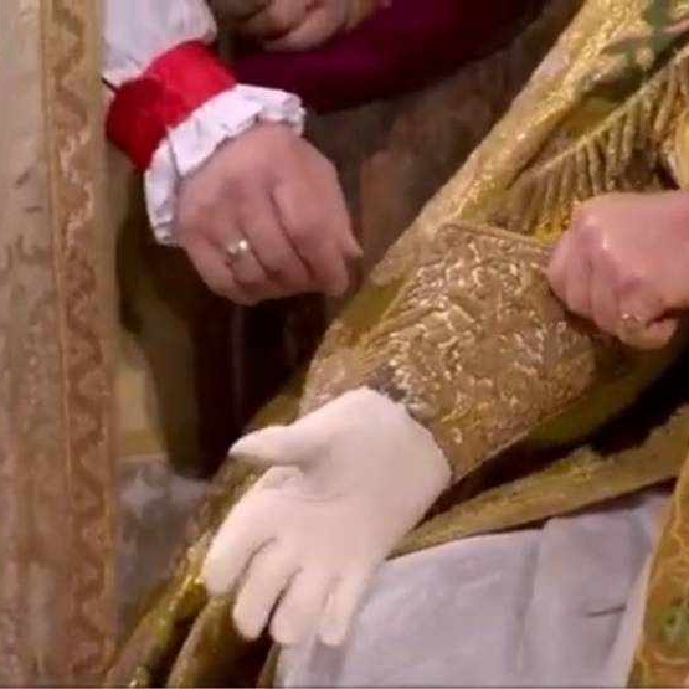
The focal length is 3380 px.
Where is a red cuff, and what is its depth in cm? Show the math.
Position in the image: (163, 98)
Edges: (116, 145), (212, 54)
Size in pixels = sqrt((212 - 116)^2 + (145 - 54)^2) = 132 px
True size ≈ 7.6 cm
Depth = focal length * true size / size in pixels = 3380 * 7.6 / 132 = 194.6 cm
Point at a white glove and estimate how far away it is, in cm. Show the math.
Position in the image: (322, 513)
Edges: (238, 632), (402, 409)
Size in pixels = sqrt((402 - 238)^2 + (632 - 409)^2) = 277 px
True size ≈ 14.5 cm
Depth = focal length * true size / size in pixels = 3380 * 14.5 / 277 = 176.9 cm
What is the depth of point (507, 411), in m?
1.880
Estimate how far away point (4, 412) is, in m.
1.937
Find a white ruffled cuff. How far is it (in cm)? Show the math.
Position in the image: (207, 140)
Edges: (145, 198), (276, 90)
Size in pixels = sqrt((276 - 145)^2 + (198 - 90)^2) = 170 px
True size ≈ 9.7 cm
Depth = focal length * true size / size in pixels = 3380 * 9.7 / 170 = 192.9 cm
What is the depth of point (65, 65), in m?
1.915
